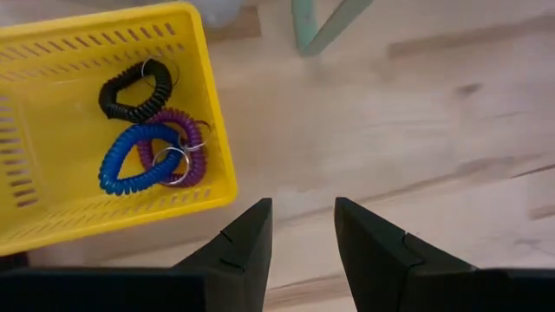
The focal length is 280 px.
[INFO] Image vertical correction to aim the fingers at the yellow basket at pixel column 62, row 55: up
[INFO] left or right from the fingertips to the yellow basket: left
[INFO] the yellow basket z-depth: 170 mm
